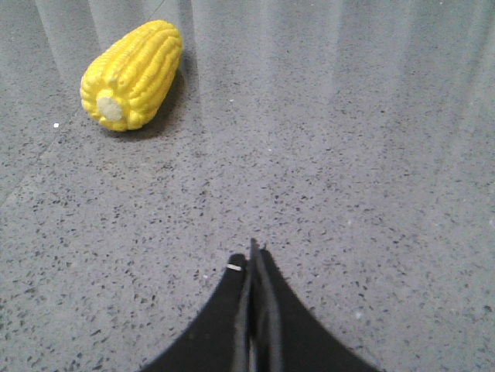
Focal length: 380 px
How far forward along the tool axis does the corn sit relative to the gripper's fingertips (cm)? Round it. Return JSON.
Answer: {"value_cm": 15}
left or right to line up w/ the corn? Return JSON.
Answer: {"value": "left"}
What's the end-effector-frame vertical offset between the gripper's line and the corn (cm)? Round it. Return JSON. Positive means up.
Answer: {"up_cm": 4}
